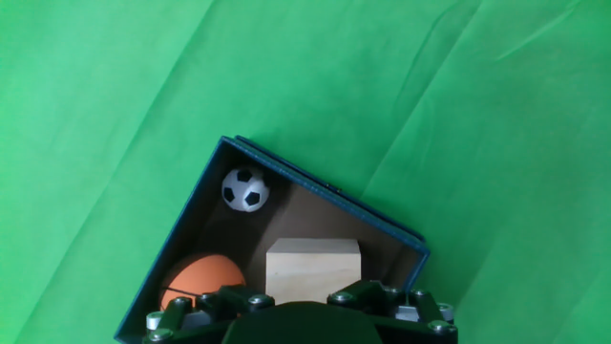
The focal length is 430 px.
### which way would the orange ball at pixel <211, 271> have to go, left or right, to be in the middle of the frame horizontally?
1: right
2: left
1: right

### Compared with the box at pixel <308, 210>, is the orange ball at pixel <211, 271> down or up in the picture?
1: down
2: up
1: down

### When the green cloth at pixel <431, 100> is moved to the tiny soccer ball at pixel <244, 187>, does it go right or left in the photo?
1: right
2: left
2: left

